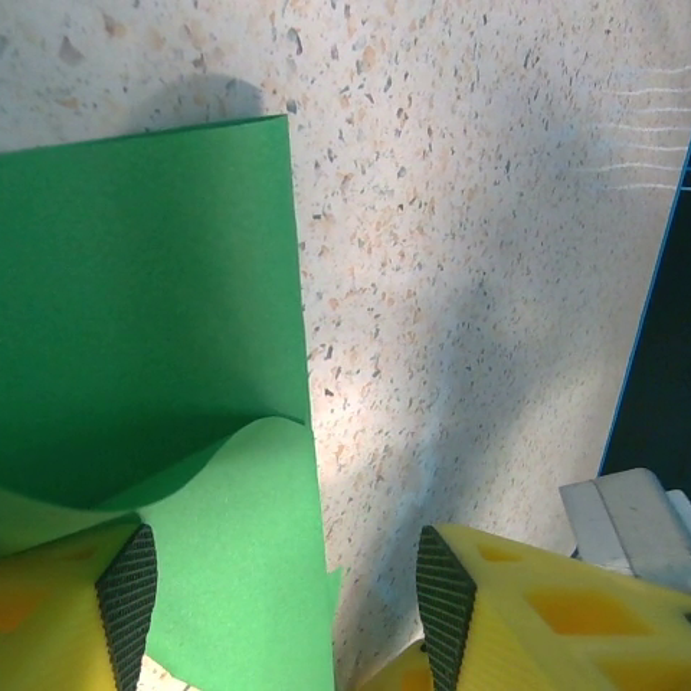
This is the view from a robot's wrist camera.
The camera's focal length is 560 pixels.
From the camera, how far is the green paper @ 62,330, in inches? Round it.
3 inches
